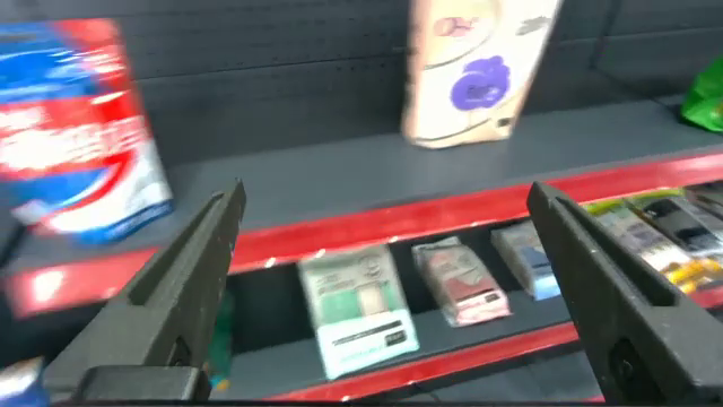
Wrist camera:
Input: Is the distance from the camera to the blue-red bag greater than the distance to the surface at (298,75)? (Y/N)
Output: N
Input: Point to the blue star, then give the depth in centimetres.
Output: Not in this picture
